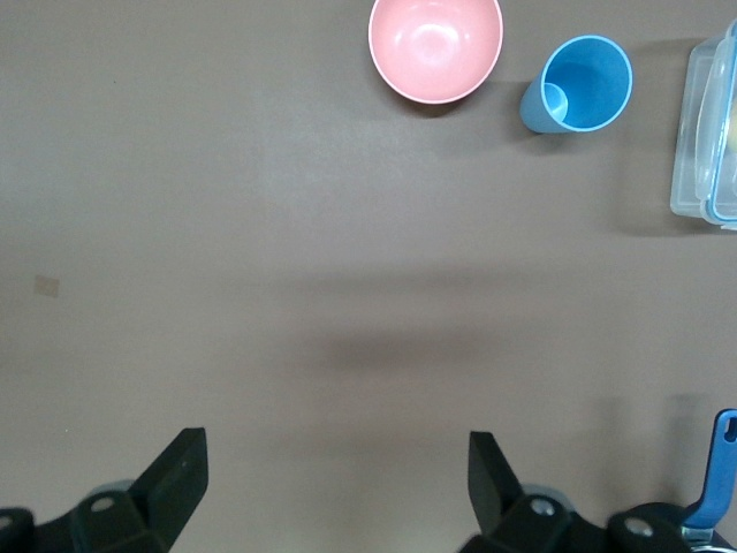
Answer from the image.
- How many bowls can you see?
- There is one bowl.
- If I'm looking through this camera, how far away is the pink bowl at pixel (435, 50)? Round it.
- Roughly 49 cm
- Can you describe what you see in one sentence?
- A pink bowl, a blue cup and a clear plastic container with a blue rim sit on a plain grey-beige surface, with black gripper parts and something with a blue handle at the bottom of the view.
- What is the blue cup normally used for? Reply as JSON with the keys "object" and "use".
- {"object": "blue cup", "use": "holding drinks"}
